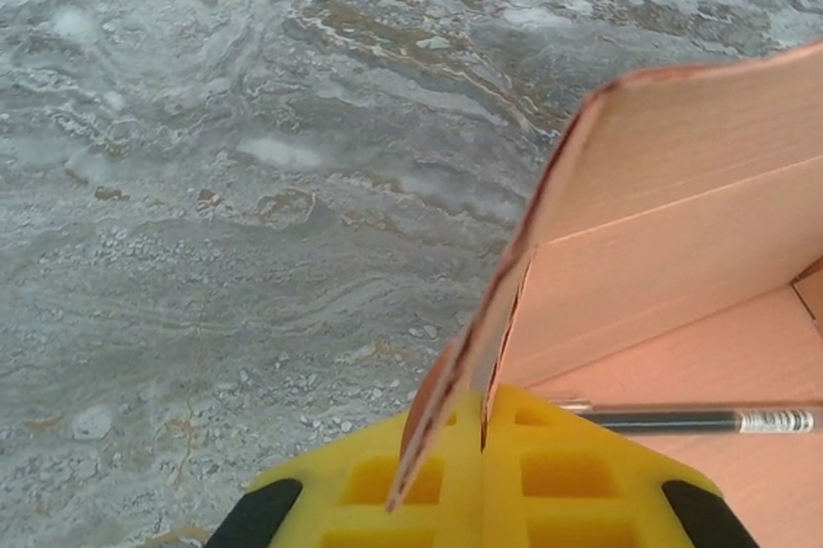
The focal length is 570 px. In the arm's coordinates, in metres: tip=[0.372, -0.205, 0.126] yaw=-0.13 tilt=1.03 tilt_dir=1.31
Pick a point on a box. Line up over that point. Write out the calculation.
Box: at (698, 223)
Going straight down, the gripper lands at: (410, 496)
Offset right in the picture ≈ 0.044 m
Offset up in the picture ≈ 0.040 m
Picture right, in the arm's axes = (cos(yaw), sin(yaw)) = (cos(-0.13), sin(-0.13)) = (0.992, -0.130)
Picture up, in the arm's axes = (-sin(yaw), cos(yaw)) = (0.130, 0.992)
Move = offset right × picture right + offset up × picture up = 0.044 × (0.992, -0.130) + 0.040 × (0.130, 0.992) = (0.049, 0.034) m
New position = tip + move = (0.372, -0.205) + (0.049, 0.034) = (0.421, -0.171) m
Distance to move = √(0.049² + 0.034²) = 0.060 m
Lined up to begin with (within 0.02 m)? 0.060 ≥ 0.02, so no
